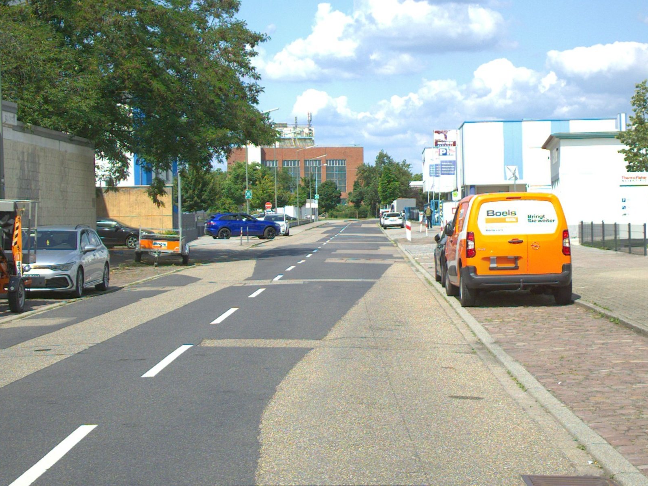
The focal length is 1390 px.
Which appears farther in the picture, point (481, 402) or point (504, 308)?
point (504, 308)

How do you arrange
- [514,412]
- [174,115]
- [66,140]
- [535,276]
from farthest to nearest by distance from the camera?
[174,115]
[66,140]
[535,276]
[514,412]

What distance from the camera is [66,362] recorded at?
15.3 m

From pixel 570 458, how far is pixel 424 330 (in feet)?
29.6

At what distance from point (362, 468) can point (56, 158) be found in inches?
1296

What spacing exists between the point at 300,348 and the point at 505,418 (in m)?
5.27

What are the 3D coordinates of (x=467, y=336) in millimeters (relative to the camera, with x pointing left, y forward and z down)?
(-1846, 17859, 1195)

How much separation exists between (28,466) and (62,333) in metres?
10.3

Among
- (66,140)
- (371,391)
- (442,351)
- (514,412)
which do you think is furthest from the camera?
(66,140)

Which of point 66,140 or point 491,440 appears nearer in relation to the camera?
point 491,440

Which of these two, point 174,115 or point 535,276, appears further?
point 174,115

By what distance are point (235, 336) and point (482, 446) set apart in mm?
8104

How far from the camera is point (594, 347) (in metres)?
16.0

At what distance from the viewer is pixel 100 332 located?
62.3 feet

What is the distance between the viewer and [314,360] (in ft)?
49.0

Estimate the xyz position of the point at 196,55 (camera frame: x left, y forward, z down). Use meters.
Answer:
(4.20, 45.79, -6.14)

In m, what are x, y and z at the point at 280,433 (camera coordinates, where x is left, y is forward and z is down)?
(0.32, 10.21, 1.40)

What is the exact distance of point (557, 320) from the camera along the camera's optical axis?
19371 mm

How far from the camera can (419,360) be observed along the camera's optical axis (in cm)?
1514

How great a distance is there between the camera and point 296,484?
329 inches

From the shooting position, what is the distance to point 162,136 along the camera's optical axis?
45.4 meters

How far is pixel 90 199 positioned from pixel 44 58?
6693mm

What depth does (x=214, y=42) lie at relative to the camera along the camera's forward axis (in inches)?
1985
